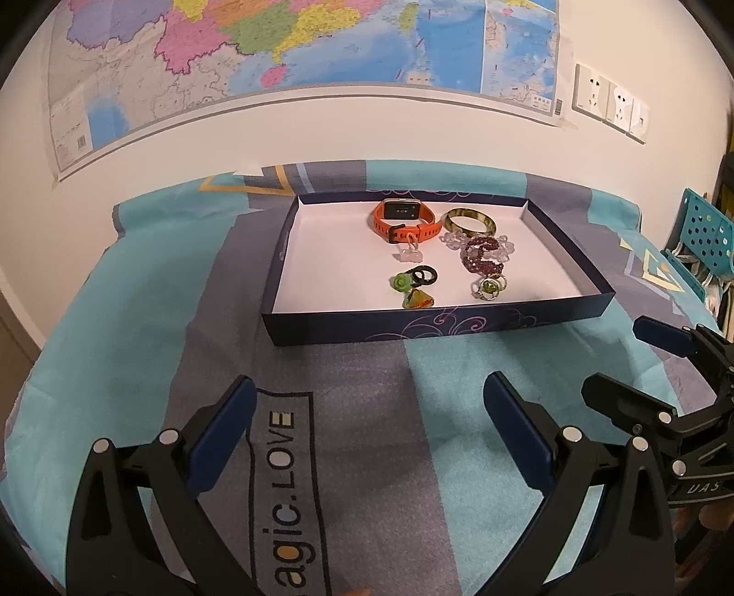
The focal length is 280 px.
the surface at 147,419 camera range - 13.5 centimetres
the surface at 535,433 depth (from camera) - 6.7 centimetres
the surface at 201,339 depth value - 18.7 centimetres
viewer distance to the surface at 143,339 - 18.2 centimetres
